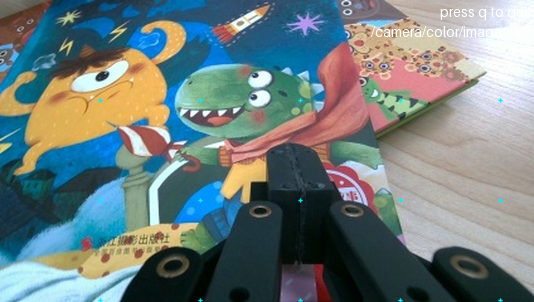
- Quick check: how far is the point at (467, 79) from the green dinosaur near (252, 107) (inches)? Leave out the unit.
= 4.3
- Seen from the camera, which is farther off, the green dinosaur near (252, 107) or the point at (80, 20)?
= point at (80, 20)
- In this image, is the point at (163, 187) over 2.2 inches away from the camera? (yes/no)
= yes
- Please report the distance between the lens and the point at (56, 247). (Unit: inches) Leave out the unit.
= 4.5
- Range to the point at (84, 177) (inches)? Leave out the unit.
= 5.1
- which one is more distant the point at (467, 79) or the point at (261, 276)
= point at (467, 79)
